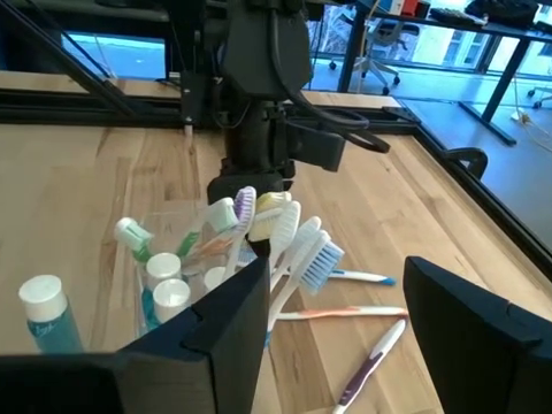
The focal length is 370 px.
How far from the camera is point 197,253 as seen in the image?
26.1 cm

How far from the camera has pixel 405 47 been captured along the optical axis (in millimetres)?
3461

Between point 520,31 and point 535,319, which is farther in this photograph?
point 520,31

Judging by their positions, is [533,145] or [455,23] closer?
[455,23]

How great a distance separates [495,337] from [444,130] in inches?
123.56

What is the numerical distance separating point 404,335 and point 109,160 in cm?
42.0

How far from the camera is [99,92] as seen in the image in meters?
0.551

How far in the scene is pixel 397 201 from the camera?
20.43 inches

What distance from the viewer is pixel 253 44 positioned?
261 mm

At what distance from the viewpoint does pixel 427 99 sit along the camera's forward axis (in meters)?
3.303

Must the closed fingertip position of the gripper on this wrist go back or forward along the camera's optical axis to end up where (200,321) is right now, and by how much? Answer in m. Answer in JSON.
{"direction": "back", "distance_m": 0.039}

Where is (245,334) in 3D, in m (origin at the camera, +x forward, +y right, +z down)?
(0.077, -0.006, 0.026)

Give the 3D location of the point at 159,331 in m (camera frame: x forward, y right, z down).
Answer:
(0.066, -0.020, 0.021)

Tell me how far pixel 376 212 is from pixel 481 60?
13.284 ft

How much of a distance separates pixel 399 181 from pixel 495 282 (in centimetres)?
20.7

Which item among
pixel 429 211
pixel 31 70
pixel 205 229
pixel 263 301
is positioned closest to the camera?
pixel 263 301

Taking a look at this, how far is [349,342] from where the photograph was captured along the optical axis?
33.6cm

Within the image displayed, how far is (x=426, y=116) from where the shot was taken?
3.024 meters

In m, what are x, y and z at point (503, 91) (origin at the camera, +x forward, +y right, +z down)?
(2.963, 1.914, -0.976)

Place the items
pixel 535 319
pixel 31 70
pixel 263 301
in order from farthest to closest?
pixel 31 70
pixel 263 301
pixel 535 319

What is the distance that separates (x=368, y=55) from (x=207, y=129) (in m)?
2.863

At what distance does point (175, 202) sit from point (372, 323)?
265mm

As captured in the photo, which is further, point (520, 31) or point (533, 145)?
point (533, 145)

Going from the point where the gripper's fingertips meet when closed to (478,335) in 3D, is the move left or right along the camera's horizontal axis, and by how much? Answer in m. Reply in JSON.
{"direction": "right", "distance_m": 0.018}

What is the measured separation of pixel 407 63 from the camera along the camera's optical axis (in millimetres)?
3581

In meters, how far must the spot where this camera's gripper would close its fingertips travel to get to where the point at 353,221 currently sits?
0.375

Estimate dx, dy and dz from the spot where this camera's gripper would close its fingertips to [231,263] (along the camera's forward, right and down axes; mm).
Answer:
(143, -49, 19)
